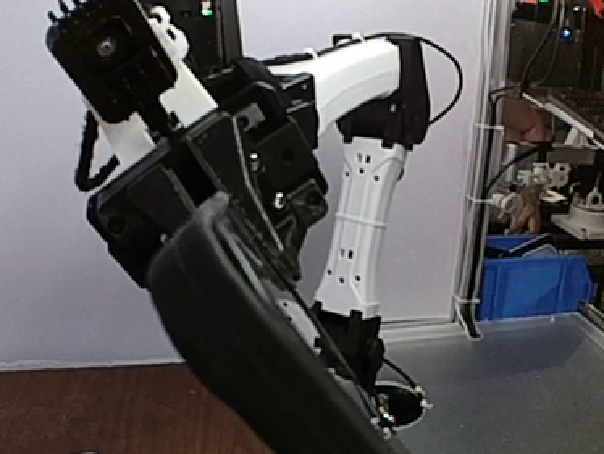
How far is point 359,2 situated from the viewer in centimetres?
69.8

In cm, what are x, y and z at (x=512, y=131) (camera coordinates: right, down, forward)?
(31.2, -14.8, 76.5)

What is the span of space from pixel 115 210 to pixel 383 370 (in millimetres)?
588

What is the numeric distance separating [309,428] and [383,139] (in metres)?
0.51

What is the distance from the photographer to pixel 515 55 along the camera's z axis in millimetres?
721

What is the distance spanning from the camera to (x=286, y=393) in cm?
6.6

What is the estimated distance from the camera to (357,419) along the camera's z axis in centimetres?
6.9

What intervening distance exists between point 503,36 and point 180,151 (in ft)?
2.11

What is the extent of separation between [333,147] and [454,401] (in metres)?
0.39

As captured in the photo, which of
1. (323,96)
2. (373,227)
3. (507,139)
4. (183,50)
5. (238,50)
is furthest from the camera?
(507,139)

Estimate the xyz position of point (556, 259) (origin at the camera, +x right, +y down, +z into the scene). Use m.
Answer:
(0.434, 0.049, 0.860)

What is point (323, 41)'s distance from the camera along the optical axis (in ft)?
2.33

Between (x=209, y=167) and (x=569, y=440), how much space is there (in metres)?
0.59

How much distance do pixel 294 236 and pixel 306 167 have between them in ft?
0.12

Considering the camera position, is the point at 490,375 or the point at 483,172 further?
the point at 483,172

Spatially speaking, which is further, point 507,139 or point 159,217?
point 507,139

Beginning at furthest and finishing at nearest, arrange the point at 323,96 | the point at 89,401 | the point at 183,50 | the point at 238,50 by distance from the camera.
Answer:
the point at 89,401 → the point at 323,96 → the point at 238,50 → the point at 183,50

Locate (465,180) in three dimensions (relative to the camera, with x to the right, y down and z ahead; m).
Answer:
(0.249, -0.074, 0.803)

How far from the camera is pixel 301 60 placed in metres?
0.44

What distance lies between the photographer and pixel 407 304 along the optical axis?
0.86 m

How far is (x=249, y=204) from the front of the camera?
0.621 feet

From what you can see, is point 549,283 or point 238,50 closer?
point 238,50

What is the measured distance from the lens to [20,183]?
711mm
